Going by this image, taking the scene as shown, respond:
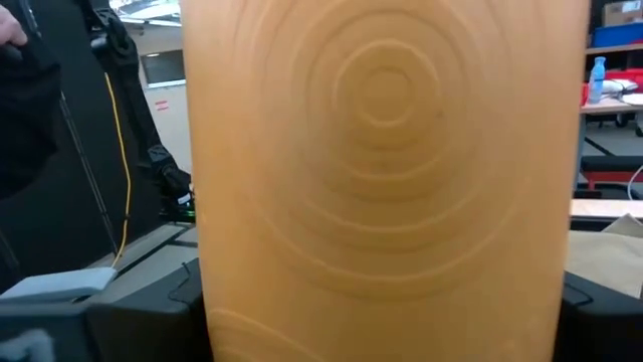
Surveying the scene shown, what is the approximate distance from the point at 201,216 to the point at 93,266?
103.22 inches

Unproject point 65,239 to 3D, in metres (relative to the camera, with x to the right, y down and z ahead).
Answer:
(-1.577, 0.350, 1.970)

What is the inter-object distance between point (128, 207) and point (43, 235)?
0.562 m

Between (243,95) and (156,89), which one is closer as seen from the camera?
(243,95)

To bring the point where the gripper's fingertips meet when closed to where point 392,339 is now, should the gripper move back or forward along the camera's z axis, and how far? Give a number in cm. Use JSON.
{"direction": "back", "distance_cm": 5.7}

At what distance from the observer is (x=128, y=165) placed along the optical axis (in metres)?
2.368

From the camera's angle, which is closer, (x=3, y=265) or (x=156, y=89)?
(x=3, y=265)

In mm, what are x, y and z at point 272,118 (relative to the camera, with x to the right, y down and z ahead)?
(-8, -10, 51)

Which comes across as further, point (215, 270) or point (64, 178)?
point (64, 178)

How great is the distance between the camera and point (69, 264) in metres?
1.994

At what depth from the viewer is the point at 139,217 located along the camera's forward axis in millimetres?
2471

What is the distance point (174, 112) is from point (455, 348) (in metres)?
3.430

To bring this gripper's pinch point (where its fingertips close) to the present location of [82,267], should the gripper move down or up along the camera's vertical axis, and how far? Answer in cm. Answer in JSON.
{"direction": "down", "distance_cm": 53.0}

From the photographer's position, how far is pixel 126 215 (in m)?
2.361

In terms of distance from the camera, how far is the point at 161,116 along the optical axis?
117.16 inches

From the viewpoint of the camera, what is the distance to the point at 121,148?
2312 millimetres

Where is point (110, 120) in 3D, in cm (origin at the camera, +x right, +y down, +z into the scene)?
(-148.2, -43.5, 224.0)

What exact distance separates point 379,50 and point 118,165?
8.832 feet

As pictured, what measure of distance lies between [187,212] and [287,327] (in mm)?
773

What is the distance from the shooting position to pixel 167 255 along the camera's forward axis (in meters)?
2.261

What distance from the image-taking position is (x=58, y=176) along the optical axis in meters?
1.936

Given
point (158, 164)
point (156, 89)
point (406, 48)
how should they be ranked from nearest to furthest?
point (406, 48), point (158, 164), point (156, 89)

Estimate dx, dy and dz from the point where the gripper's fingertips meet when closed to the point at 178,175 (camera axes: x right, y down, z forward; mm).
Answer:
(-336, -35, 620)

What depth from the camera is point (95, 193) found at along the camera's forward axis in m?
2.150

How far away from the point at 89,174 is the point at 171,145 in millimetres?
1032

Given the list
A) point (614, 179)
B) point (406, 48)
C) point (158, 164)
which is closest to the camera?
point (406, 48)

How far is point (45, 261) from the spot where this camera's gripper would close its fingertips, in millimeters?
2430
